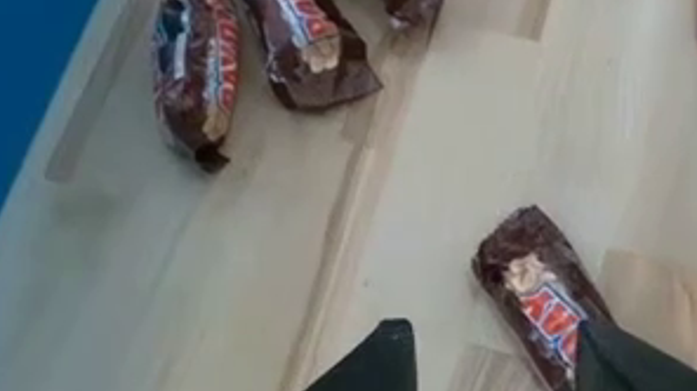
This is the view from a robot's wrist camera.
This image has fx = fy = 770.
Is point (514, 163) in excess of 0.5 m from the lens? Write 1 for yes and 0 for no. 0
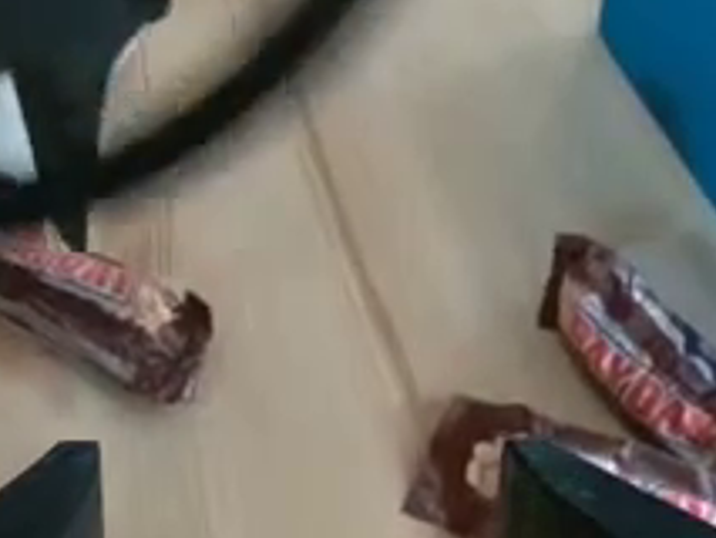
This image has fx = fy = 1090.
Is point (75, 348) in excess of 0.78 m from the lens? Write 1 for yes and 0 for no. 0
